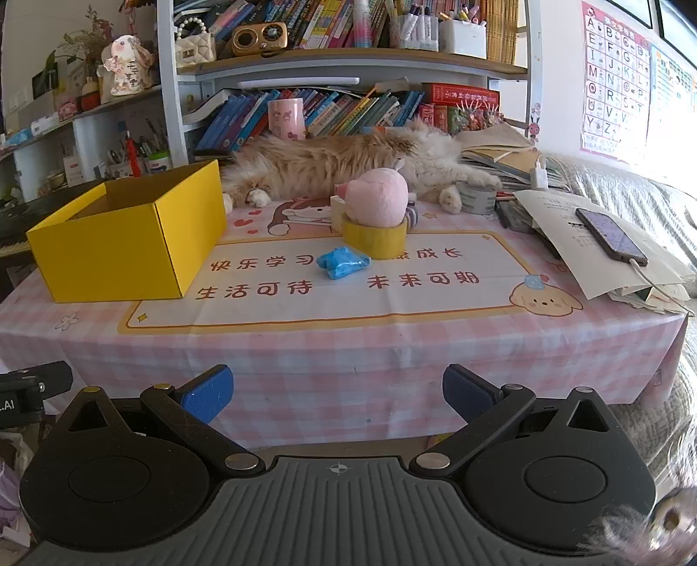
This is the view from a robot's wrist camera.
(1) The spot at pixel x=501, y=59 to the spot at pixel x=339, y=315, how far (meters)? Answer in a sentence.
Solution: Measured point to point, the spot at pixel x=501, y=59 and the spot at pixel x=339, y=315 are 0.837m apart.
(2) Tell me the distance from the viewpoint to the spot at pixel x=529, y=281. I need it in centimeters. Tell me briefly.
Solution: The spot at pixel x=529, y=281 is at a depth of 35.5cm.
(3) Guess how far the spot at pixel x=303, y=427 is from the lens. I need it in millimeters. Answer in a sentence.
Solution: The spot at pixel x=303, y=427 lies at roughly 345mm from the camera.
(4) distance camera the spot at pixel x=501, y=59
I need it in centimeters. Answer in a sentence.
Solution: In this image, the depth of the spot at pixel x=501, y=59 is roughly 62.6cm.
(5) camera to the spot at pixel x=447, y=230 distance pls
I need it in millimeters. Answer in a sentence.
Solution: The z-distance from the camera to the spot at pixel x=447, y=230 is 479mm.
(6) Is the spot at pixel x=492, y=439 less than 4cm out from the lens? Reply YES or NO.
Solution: NO
